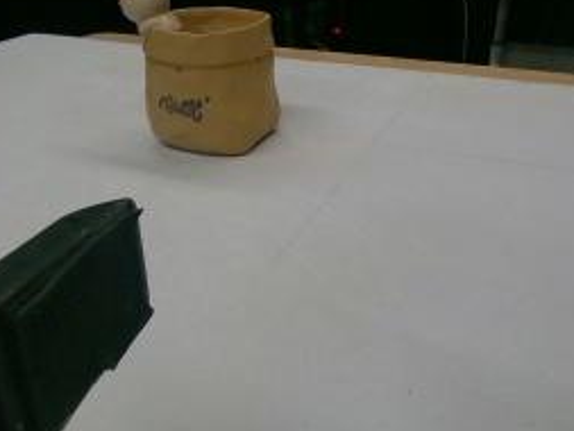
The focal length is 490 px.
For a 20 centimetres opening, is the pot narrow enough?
Yes.

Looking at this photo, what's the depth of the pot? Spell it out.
Twenty-eight centimetres.

